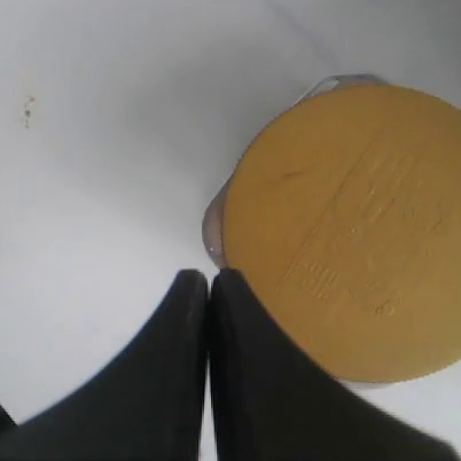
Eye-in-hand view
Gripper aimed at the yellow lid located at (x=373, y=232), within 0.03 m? no
